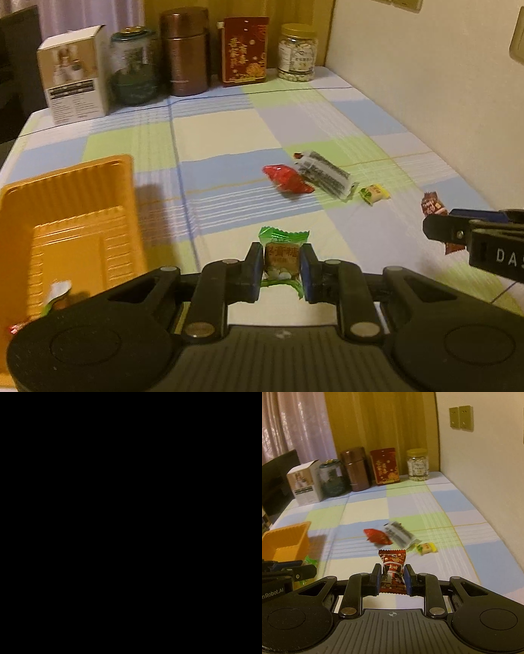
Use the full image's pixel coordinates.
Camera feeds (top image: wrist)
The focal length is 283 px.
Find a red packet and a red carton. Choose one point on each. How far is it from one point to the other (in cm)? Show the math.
Red packet: at (286, 177), depth ≈ 35.7 cm
Red carton: at (244, 51), depth ≈ 58.9 cm
Gap across the image ≈ 30.2 cm
Depth gap = 58.9 − 35.7 = 23.2 cm
Straight-line distance = √(gap across the image² + depth gap²) = √(30.2² + 23.2²) = 38.1 cm
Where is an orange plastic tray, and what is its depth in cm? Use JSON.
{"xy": [44, 205], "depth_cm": 27.8}
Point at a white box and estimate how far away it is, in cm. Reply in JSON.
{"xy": [74, 74], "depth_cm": 41.8}
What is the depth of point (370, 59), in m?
0.62
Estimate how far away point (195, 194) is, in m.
0.37
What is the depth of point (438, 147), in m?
0.50
